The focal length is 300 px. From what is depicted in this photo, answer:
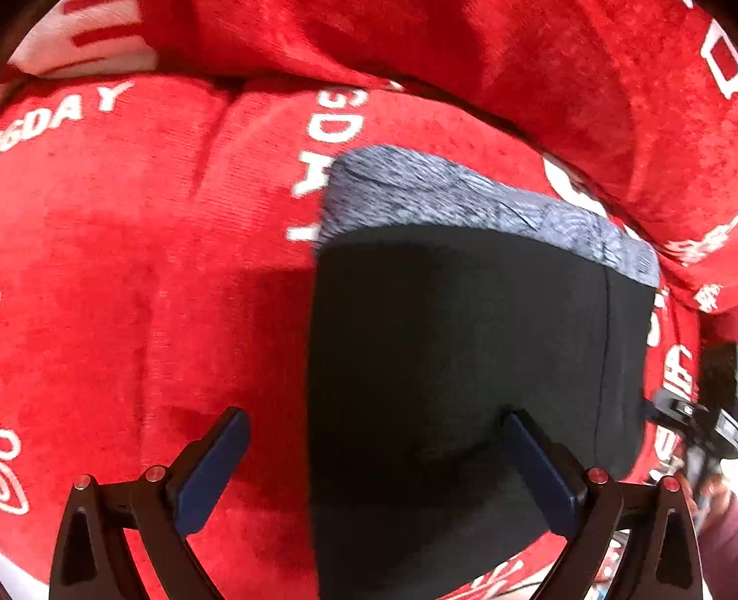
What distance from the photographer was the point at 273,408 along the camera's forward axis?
0.465 feet

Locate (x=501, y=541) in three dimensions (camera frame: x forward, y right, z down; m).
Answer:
(0.096, 0.061, 0.109)

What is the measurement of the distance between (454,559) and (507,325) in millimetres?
103

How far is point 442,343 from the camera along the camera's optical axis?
3.95 inches

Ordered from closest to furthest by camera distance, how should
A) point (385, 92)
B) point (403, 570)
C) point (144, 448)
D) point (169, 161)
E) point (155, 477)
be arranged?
1. point (155, 477)
2. point (403, 570)
3. point (144, 448)
4. point (169, 161)
5. point (385, 92)

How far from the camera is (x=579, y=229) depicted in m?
0.124

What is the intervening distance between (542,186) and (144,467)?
1.215 ft

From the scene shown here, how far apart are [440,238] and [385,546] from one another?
0.397 ft

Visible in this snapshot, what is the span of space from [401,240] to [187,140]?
0.539 ft

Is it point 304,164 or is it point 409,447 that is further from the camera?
point 304,164

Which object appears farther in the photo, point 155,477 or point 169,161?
point 169,161

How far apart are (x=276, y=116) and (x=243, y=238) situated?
9.1 centimetres

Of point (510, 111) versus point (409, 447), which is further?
point (510, 111)

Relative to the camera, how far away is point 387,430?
9.6 centimetres

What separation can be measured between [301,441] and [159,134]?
0.212m

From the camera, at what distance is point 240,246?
15.5 centimetres

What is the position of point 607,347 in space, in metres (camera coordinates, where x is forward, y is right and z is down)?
(0.131, 0.136, 0.024)

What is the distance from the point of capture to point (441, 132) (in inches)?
7.55

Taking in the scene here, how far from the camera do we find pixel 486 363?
10.2 centimetres

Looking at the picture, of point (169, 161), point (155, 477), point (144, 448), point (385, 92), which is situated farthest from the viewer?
point (385, 92)

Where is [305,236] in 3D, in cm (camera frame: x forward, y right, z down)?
(15.9, -3.4, -3.5)

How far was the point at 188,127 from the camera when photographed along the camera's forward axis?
0.506ft

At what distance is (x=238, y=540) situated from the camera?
0.127 metres
